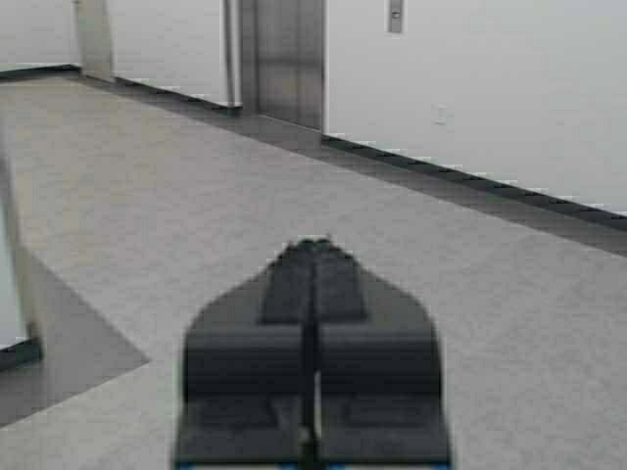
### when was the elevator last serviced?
Can't tell from the photo.

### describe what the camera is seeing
It's an indoor hallway or lobby with white walls, dark baseboards and a speckled grey floor with darker borders. Metal elevator doors are set in the far wall, with a small panel on the wall to their right. The black gripper fills the bottom centre of the view, and no loose objects are on the floor.

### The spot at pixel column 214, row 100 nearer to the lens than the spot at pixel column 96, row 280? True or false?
False

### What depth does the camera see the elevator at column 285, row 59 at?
Looks like 485 centimetres.

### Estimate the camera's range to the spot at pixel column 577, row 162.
306 centimetres from the camera.

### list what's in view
A black gripper, grey floor, white walls with dark baseboards, metal elevator doors, a wall panel, an outlet-like plate and a beige door in the back.

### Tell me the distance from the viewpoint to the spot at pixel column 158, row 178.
Looks like 363 centimetres.

